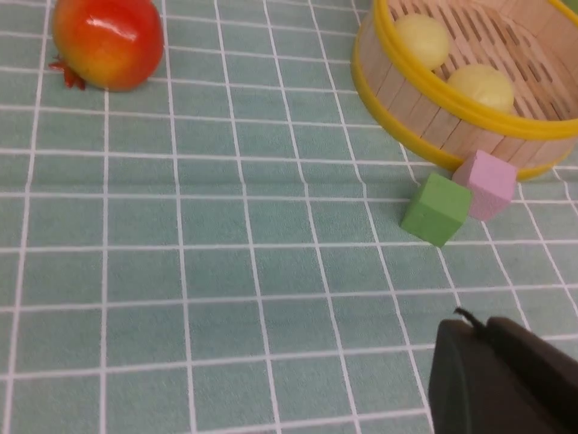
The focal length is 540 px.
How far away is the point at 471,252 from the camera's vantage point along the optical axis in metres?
0.426

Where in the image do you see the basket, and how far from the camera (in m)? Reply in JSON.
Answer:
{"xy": [479, 120], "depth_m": 0.423}

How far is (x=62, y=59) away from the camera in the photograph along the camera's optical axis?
0.393 metres

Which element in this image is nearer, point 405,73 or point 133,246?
point 133,246

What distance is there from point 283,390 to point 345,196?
16.2 centimetres

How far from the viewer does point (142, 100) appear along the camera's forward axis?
425 millimetres

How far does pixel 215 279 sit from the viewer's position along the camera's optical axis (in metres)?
0.355

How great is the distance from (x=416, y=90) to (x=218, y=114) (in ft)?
0.519

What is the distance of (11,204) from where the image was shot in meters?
0.345

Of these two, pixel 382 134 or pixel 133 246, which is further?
pixel 382 134

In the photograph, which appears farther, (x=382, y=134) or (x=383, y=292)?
(x=382, y=134)

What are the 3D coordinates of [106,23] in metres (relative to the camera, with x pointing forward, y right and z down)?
(0.370, -0.125, -0.132)

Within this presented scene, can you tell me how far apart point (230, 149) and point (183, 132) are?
39 mm

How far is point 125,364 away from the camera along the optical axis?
309 millimetres

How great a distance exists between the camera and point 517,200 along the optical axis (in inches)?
18.62

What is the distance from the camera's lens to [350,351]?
35.2 centimetres

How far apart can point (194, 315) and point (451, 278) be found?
7.57 inches

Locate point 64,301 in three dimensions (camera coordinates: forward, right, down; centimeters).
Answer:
(32.0, -13.4, 5.1)
